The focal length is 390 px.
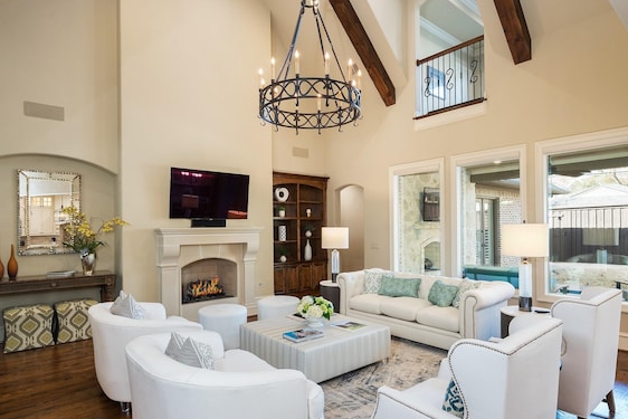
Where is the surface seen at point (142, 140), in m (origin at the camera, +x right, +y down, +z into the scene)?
(-2.55, -1.02, 5.80)

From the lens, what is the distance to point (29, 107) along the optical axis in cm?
514

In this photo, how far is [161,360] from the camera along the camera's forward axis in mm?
1897

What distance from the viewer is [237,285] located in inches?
261

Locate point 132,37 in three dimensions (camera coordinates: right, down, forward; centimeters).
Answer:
(-267, -252, 576)

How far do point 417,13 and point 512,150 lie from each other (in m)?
2.87

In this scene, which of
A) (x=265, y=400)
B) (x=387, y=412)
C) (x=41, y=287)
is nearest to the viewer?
(x=265, y=400)

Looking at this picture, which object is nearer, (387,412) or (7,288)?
(387,412)

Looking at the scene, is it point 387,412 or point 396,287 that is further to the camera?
point 396,287

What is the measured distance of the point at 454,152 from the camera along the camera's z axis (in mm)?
6261

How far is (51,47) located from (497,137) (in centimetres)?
635

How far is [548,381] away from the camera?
1975 millimetres

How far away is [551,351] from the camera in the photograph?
197 cm

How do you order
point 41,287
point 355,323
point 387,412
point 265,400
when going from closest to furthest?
point 265,400 → point 387,412 → point 355,323 → point 41,287

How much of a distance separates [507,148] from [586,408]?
382 centimetres

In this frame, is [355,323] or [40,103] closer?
[355,323]

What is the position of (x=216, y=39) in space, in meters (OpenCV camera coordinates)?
(-1.63, -2.82, 6.57)

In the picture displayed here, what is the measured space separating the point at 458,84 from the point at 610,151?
2.82m

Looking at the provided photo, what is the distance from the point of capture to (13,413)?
3.08 m

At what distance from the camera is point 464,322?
424 centimetres

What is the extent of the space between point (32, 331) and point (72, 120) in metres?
2.85

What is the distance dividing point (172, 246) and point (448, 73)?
5235 millimetres

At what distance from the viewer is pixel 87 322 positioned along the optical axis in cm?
513
